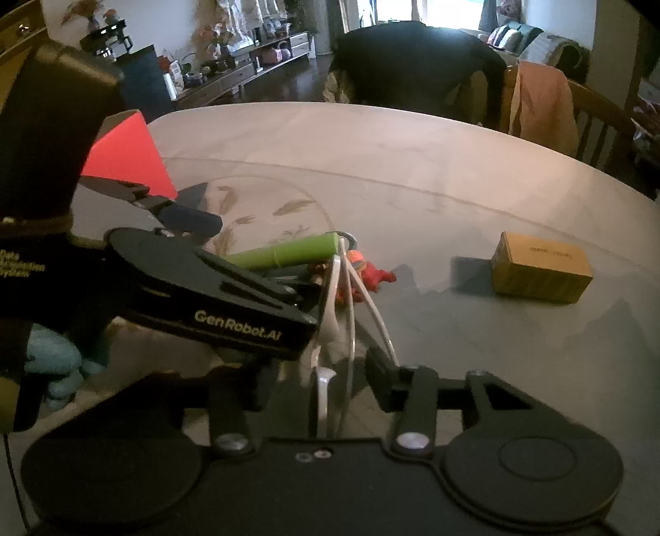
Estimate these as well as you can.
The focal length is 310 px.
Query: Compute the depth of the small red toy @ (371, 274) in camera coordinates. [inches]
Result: 7.5 in.
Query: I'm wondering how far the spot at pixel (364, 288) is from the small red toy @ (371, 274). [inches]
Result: 0.7 in.
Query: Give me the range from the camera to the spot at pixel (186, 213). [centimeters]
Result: 19.1 cm.
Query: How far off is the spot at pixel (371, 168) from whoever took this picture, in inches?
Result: 11.1 in.
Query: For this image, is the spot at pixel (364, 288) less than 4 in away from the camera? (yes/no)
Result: No.
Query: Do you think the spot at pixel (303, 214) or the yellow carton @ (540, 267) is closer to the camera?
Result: The yellow carton @ (540, 267).
